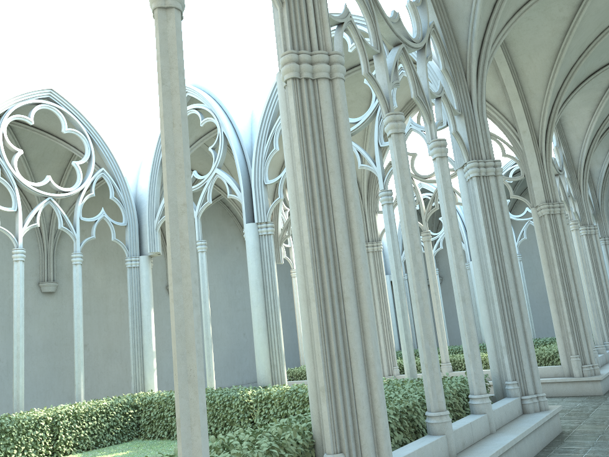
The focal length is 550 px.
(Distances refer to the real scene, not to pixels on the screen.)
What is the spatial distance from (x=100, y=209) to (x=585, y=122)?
1481 centimetres

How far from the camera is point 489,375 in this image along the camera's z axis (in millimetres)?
12686

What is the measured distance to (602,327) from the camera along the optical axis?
15.3 meters

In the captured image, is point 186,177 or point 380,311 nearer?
point 186,177

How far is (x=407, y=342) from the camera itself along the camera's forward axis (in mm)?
9047

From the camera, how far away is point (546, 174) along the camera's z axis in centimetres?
1235

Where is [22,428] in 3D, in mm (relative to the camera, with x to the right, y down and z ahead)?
(-4830, 3422, 9392)

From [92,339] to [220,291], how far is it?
5.78 metres

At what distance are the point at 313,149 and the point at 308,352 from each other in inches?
66.1

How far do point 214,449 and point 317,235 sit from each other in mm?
1883

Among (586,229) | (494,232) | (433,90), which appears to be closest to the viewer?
(494,232)

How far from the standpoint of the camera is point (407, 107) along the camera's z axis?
48.1ft

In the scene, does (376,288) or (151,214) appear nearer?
(151,214)

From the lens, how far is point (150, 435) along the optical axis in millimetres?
10873

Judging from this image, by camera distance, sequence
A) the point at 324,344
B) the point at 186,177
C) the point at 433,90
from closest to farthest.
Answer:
the point at 186,177 → the point at 324,344 → the point at 433,90

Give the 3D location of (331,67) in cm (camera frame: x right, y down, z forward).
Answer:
(23, -139, 476)

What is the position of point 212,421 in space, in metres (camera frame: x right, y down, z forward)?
(-1.65, 3.47, 9.92)

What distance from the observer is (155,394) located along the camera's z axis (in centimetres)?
1136

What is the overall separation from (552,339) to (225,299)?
1185cm

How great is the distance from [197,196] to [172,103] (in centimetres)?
1667

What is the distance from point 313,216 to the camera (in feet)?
14.6

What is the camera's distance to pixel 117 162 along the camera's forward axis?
13.3 m

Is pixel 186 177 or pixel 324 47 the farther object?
pixel 324 47
